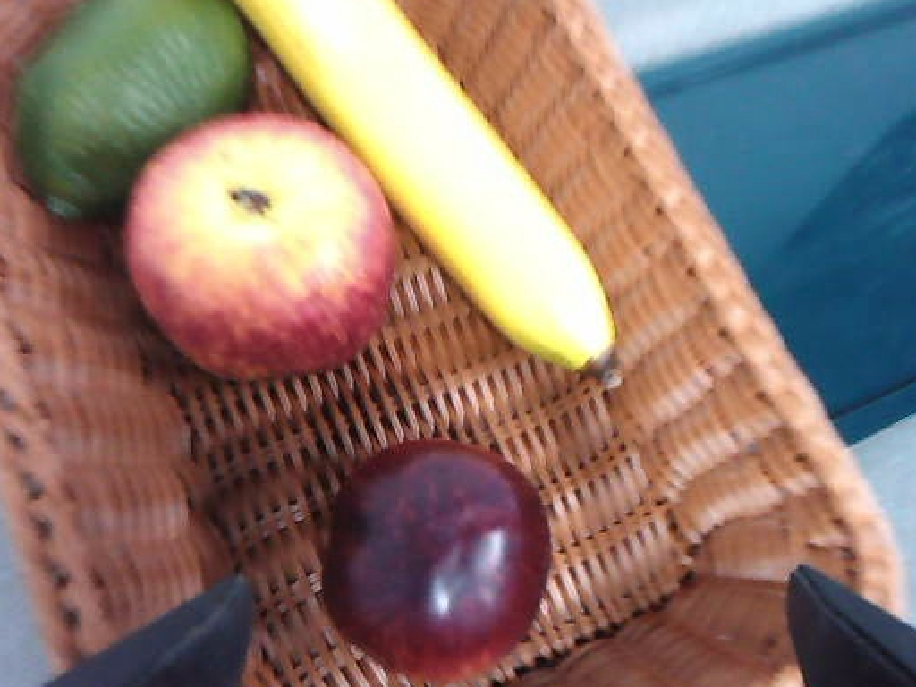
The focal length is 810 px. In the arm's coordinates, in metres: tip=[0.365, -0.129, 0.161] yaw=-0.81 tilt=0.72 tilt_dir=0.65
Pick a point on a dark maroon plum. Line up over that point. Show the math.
Dark maroon plum: at (435, 562)
Spot straight below the gripper: (500, 633)
Gap right in the picture ≈ -0.016 m
Gap up in the picture ≈ 0.015 m
Picture right, in the arm's axes = (cos(yaw), sin(yaw)) = (cos(-0.81), sin(-0.81)) = (0.689, -0.724)
Picture up, in the arm's axes = (-sin(yaw), cos(yaw)) = (0.724, 0.689)
Move = gap right × picture right + gap up × picture up = -0.016 × (0.689, -0.724) + 0.015 × (0.724, 0.689) = (0.000, 0.022) m
Goal = tip + move = (0.365, -0.129) + (0.000, 0.022) = (0.365, -0.107) m
Length of the move = √(0.000² + 0.022²) = 0.022 m
Lined up before moving (within 0.02 m)? 0.022 ≥ 0.02, so no
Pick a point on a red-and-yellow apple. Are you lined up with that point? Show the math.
Red-and-yellow apple: at (262, 244)
Spot straight below the gripper: (500, 633)
Gap right in the picture ≈ -0.060 m
Gap up in the picture ≈ 0.090 m
Picture right, in the arm's axes = (cos(yaw), sin(yaw)) = (cos(-0.81), sin(-0.81)) = (0.689, -0.724)
Picture up, in the arm's axes = (-sin(yaw), cos(yaw)) = (0.724, 0.689)
Move = gap right × picture right + gap up × picture up = -0.060 × (0.689, -0.724) + 0.090 × (0.724, 0.689) = (0.024, 0.105) m
Goal = tip + move = (0.365, -0.129) + (0.024, 0.105) = (0.389, -0.024) m
Length of the move = √(0.024² + 0.105²) = 0.108 m
Lined up (within 0.02 m)? 0.108 ≥ 0.02, so no
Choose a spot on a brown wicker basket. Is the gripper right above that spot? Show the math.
Brown wicker basket: at (154, 478)
Spot straight below the gripper: (500, 633)
Gap right in the picture ≈ -0.094 m
Gap up in the picture ≈ 0.044 m
Picture right, in the arm's axes = (cos(yaw), sin(yaw)) = (cos(-0.81), sin(-0.81)) = (0.689, -0.724)
Picture up, in the arm's axes = (-sin(yaw), cos(yaw)) = (0.724, 0.689)
Move = gap right × picture right + gap up × picture up = -0.094 × (0.689, -0.724) + 0.044 × (0.724, 0.689) = (-0.033, 0.098) m
Goal = tip + move = (0.365, -0.129) + (-0.033, 0.098) = (0.332, -0.031) m
Length of the move = √((-0.033)² + 0.098²) = 0.103 m
Lined up (within 0.02 m)? 0.103 ≥ 0.02, so no
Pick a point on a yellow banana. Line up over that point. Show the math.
Yellow banana: at (333, 25)
Spot straight below the gripper: (500, 633)
Gap right in the picture ≈ -0.050 m
Gap up in the picture ≈ 0.169 m
Picture right, in the arm's axes = (cos(yaw), sin(yaw)) = (cos(-0.81), sin(-0.81)) = (0.689, -0.724)
Picture up, in the arm's axes = (-sin(yaw), cos(yaw)) = (0.724, 0.689)
Move = gap right × picture right + gap up × picture up = -0.050 × (0.689, -0.724) + 0.169 × (0.724, 0.689) = (0.088, 0.153) m
Goal = tip + move = (0.365, -0.129) + (0.088, 0.153) = (0.453, 0.024) m
Length of the move = √(0.088² + 0.153²) = 0.177 m
Lined up before moving (within 0.02 m)? 0.177 ≥ 0.02, so no
